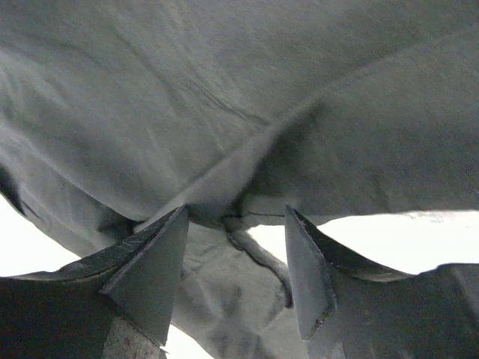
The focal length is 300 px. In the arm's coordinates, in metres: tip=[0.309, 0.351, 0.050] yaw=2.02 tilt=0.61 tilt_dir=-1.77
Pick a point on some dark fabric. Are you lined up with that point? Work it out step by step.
Dark fabric: pixel (129, 97)
Going straight down, the gripper lands at: (255, 193)
Offset right in the picture ≈ -0.083 m
Offset up in the picture ≈ 0.045 m
Picture right, in the arm's axes = (cos(yaw), sin(yaw)) = (cos(2.02), sin(2.02)) = (-0.434, 0.901)
Picture up, in the arm's axes = (-sin(yaw), cos(yaw)) = (-0.901, -0.434)
Move = offset right × picture right + offset up × picture up = -0.083 × (-0.434, 0.901) + 0.045 × (-0.901, -0.434) = (-0.005, -0.094) m
Goal = tip + move = (0.309, 0.351) + (-0.005, -0.094) = (0.304, 0.257) m
Distance to move = √((-0.005)² + (-0.094)²) = 0.094 m
Lined up (within 0.02 m)? 0.094 ≥ 0.02, so no
